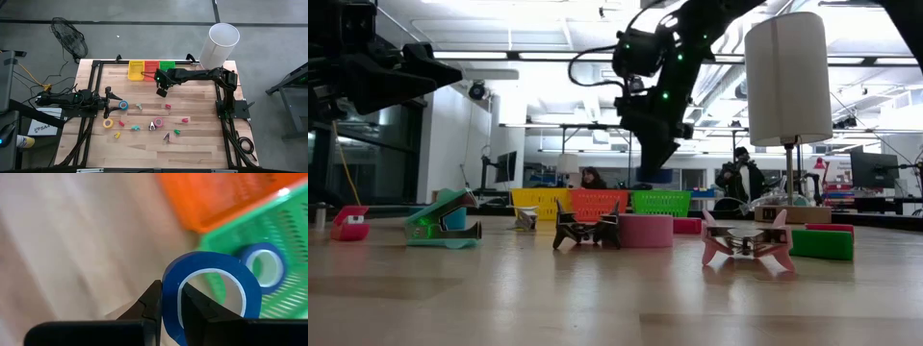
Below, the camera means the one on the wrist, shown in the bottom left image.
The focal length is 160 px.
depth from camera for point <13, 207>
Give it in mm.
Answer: Looks like 163 mm.
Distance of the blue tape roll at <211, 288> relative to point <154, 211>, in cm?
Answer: The distance is about 11.9 cm.
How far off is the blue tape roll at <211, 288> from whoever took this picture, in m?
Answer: The camera is 0.194 m from the blue tape roll at <211, 288>.
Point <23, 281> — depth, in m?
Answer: Its depth is about 0.161 m.
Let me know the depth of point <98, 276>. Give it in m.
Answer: Estimated at 0.174 m.
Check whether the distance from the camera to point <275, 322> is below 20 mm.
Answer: No
